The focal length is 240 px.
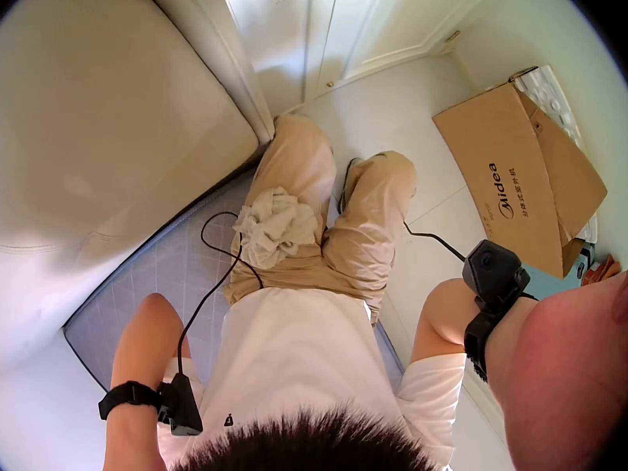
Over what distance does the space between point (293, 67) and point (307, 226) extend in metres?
0.49

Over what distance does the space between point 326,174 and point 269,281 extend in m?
0.28

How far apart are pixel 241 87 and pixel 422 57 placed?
1.03m

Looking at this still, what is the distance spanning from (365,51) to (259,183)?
25.22 inches

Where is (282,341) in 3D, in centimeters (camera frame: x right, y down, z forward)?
(-5.3, 18.5, 39.2)

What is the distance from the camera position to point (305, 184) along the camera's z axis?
20.06 inches

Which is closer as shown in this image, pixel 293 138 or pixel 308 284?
pixel 293 138

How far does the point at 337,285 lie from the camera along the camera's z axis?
1.850 feet

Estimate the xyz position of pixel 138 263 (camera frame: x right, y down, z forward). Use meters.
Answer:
(-0.569, 0.089, 0.630)

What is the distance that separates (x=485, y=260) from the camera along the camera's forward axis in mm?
111

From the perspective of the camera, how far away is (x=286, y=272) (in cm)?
54.6

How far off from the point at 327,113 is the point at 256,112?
74.7 cm

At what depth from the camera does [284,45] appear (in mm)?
465

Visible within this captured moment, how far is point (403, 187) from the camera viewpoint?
53.0 cm

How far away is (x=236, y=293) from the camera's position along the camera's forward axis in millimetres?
542

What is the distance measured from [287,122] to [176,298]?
0.63 meters

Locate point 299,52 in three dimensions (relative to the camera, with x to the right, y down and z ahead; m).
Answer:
(-0.028, -0.513, 0.531)

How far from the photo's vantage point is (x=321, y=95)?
0.95 metres

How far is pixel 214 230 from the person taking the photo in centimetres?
64.3
